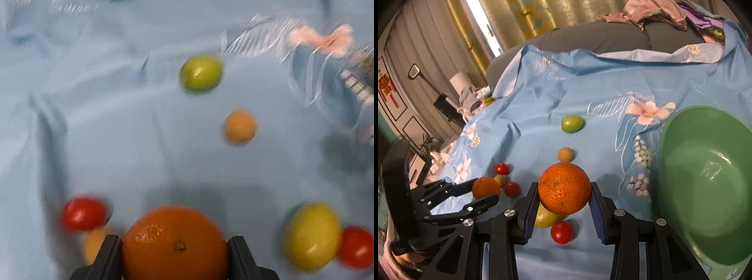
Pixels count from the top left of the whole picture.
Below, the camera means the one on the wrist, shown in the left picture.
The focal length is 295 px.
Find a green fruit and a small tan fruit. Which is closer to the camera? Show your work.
Green fruit: pixel (201, 73), depth ≈ 25.5 cm
Small tan fruit: pixel (240, 127), depth ≈ 22.1 cm
Depths: 22.1 < 25.5
Answer: small tan fruit
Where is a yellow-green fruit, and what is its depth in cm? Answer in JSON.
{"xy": [312, 236], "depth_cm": 15.1}
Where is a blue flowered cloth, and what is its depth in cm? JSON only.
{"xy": [34, 144], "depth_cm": 20.6}
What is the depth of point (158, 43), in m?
0.294
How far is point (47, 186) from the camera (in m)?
0.188
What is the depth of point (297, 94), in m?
0.267
